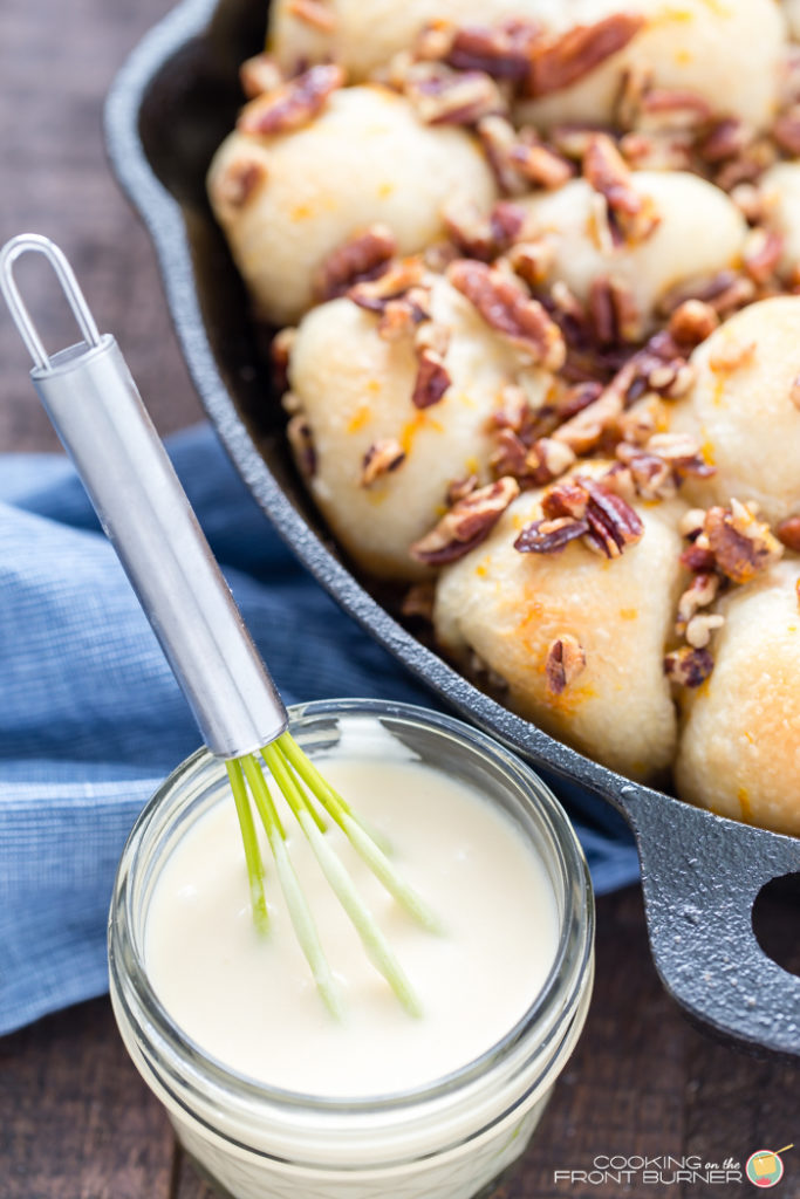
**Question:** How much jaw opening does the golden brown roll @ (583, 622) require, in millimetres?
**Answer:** I'd put it at 46 mm.

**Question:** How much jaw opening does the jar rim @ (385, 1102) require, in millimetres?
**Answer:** I'd put it at 72 mm.

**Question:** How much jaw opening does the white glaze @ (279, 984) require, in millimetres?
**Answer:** I'd put it at 62 mm.

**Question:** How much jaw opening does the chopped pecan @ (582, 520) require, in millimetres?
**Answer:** I'd put it at 11 mm.

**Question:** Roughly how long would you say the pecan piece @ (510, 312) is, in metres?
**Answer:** Around 0.03 m, longest side.

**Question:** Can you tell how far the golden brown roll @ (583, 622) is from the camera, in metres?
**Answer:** It's 0.32 m away.

